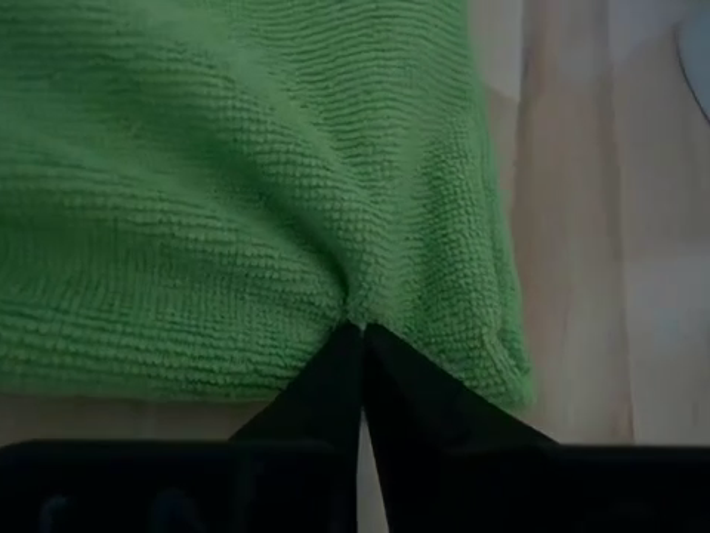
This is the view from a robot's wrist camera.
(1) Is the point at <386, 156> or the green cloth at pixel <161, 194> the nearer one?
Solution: The green cloth at pixel <161, 194>, I think.
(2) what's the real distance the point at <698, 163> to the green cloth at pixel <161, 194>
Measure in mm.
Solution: About 207 millimeters apart.
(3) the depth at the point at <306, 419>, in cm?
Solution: Looks like 6.3 centimeters.
